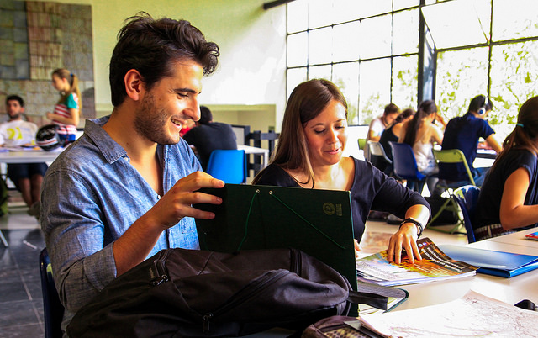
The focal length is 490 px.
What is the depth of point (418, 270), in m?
1.326
